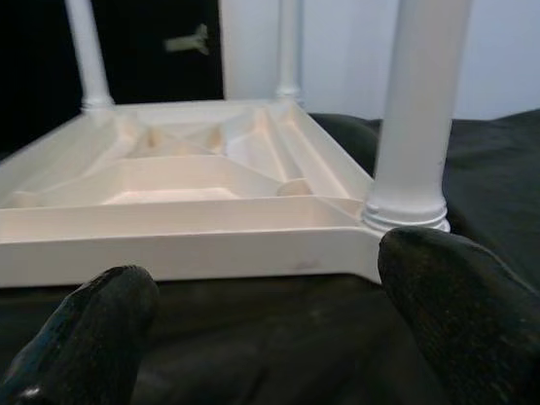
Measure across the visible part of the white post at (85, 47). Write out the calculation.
Actual size ≈ 3.8 cm
Endpoints: (75, 49), (99, 45)
Apparent size = √((99 - 75)² + (49 - 45)²) = 24 px
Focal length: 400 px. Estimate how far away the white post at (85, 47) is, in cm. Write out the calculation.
Depth = focal length · actual size / apparent size = 400 · 3.8 / 24 = 63.3 cm
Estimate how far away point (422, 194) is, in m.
0.208
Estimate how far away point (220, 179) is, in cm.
37.1
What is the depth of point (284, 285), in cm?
23.5
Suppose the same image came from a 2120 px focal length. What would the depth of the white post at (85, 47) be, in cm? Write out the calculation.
Depth = focal length · actual size / apparent size = 2120 · 3.8 / 24 = 335.7 cm
